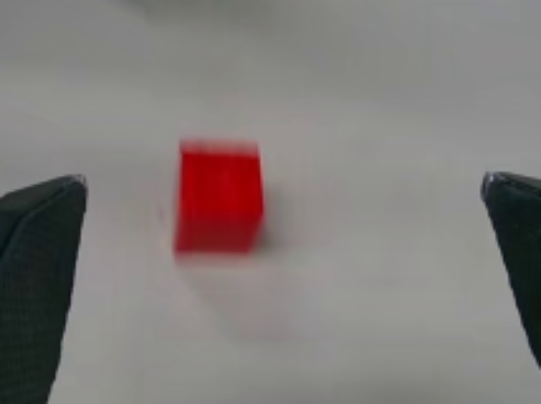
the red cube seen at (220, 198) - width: 1.2in
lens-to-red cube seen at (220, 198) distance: 8.0in
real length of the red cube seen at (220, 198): 1.7in
